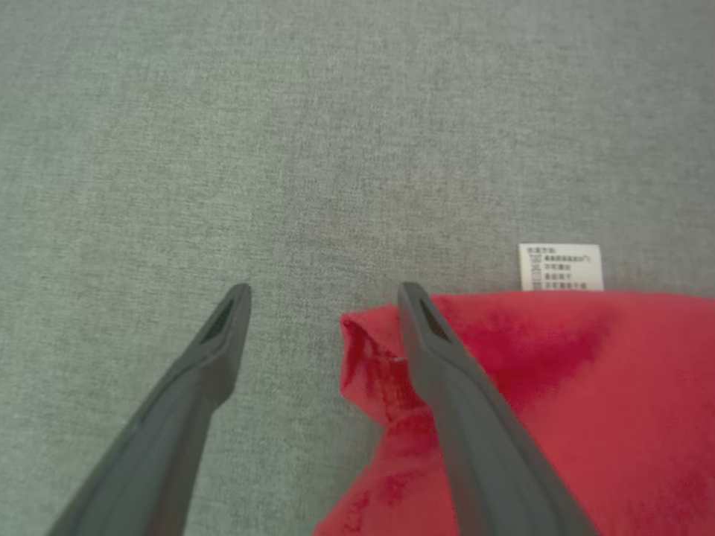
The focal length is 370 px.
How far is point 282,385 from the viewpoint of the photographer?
11.4 cm

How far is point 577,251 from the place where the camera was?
0.411 feet

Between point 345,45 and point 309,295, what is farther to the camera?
point 345,45

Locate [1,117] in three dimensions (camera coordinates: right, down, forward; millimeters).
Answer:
(-147, -63, 132)

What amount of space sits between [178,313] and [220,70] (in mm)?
94

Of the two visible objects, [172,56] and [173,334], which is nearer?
[173,334]

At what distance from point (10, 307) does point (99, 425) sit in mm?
57

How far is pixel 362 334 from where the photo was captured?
0.381 ft

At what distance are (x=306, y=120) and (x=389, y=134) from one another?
0.030 m

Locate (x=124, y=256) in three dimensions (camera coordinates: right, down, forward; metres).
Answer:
(-0.083, -0.004, 0.121)

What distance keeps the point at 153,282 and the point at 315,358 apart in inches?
2.46

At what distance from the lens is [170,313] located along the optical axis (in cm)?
11.7

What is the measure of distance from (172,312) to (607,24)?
19.8cm

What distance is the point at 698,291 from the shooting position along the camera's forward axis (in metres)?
0.126

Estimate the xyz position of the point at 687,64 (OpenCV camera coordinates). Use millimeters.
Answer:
(127, -79, 146)

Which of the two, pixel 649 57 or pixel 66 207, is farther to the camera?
pixel 649 57

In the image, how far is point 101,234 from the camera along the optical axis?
0.401 ft

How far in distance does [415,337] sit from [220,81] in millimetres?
120

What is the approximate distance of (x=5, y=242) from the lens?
0.122 metres

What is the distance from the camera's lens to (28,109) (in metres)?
0.133

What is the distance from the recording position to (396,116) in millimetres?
133
